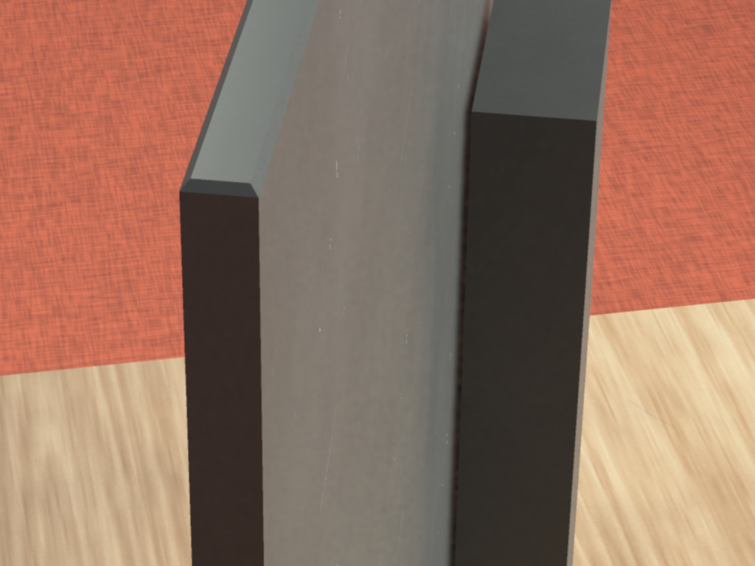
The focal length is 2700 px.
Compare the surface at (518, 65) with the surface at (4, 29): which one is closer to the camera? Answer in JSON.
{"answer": "surface at (518, 65)"}
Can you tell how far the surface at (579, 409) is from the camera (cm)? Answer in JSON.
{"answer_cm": 60.2}
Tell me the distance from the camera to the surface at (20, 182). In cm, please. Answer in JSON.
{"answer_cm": 220.6}
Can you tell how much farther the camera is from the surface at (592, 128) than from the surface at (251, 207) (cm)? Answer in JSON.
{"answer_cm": 27.0}
